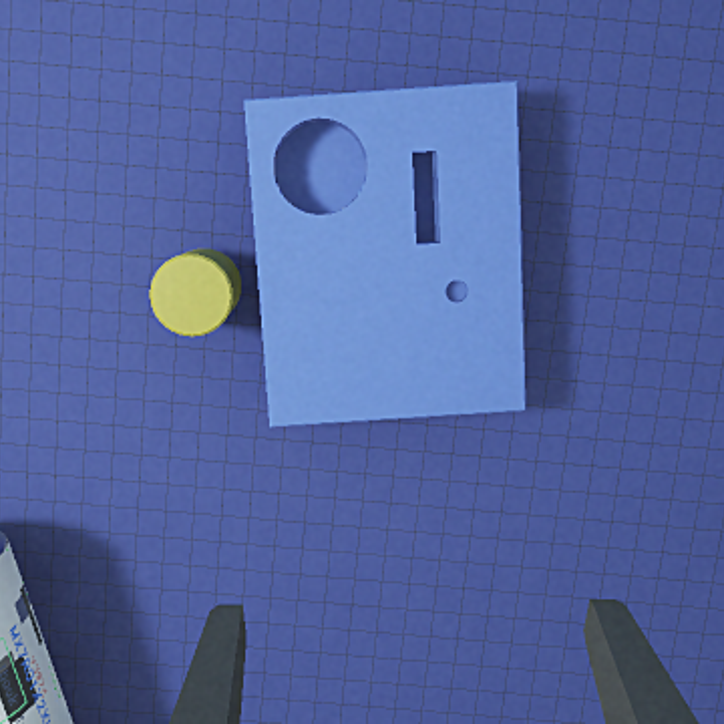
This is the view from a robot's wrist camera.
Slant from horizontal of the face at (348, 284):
0°
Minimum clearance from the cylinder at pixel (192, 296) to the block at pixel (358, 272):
7 mm
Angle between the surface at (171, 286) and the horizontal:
0°
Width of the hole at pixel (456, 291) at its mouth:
7 mm
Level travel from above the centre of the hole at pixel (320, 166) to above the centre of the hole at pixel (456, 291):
53 mm
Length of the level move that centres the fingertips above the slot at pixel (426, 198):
64 mm
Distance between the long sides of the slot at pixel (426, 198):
7 mm
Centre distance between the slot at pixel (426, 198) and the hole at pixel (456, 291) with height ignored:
28 mm
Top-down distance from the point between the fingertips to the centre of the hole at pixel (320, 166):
71 mm
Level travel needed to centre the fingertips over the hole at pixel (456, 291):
44 mm
